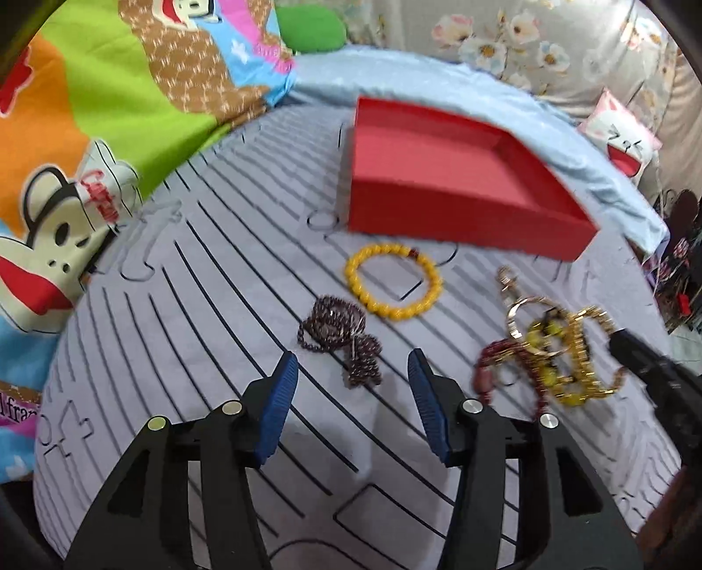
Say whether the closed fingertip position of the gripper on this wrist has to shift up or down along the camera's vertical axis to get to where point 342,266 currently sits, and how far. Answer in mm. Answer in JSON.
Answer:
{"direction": "up", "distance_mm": 47}

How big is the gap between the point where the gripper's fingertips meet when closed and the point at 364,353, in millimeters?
20

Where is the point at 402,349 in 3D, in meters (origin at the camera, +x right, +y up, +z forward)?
(0.030, -0.038, 0.154)

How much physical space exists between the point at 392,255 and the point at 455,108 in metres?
0.415

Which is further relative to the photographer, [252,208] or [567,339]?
[252,208]

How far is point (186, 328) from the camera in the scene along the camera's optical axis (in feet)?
0.478

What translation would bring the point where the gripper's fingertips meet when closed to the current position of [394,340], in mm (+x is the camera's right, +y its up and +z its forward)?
(26, 1, 27)

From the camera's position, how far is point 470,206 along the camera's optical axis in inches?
6.86

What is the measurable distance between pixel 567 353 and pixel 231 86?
0.578 meters

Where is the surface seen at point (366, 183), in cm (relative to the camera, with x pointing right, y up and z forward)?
(1.0, 6.6, 16.5)

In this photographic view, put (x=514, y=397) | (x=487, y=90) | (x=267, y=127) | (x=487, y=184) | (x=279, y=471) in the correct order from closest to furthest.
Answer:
(x=279, y=471) → (x=514, y=397) → (x=487, y=184) → (x=267, y=127) → (x=487, y=90)

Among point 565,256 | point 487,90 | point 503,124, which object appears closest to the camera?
point 565,256

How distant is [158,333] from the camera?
14.0 cm

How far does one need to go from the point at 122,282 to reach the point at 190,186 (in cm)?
12.5

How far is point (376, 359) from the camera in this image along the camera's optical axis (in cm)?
14.9

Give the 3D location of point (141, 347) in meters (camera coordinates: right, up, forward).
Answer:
(-0.135, -0.040, 0.132)

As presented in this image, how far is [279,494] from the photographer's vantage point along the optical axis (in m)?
0.100

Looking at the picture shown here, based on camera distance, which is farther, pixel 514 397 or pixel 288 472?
pixel 514 397

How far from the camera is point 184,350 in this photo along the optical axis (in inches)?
5.42

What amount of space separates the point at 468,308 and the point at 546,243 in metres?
0.112

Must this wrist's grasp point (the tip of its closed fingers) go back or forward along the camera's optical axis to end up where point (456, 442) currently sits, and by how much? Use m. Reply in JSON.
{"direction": "back", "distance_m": 0.067}

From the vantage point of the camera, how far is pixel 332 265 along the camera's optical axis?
186mm

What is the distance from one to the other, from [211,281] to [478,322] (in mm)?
185

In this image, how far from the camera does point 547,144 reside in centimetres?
40.3

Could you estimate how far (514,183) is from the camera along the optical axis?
0.976 ft

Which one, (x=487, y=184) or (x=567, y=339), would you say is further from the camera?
(x=487, y=184)

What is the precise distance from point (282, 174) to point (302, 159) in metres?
0.038
